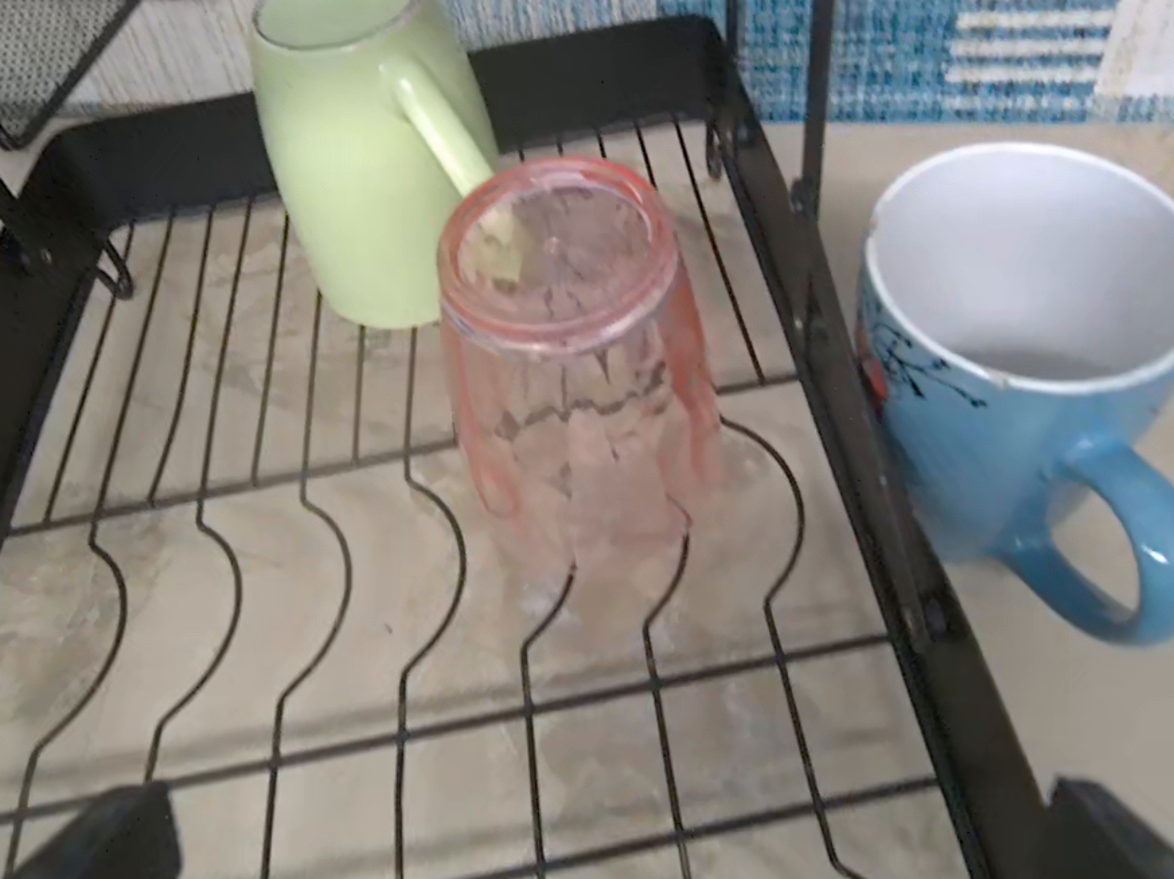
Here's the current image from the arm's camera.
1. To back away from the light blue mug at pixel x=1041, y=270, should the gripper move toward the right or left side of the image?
left
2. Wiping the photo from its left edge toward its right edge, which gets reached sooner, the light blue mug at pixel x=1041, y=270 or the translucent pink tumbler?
the translucent pink tumbler
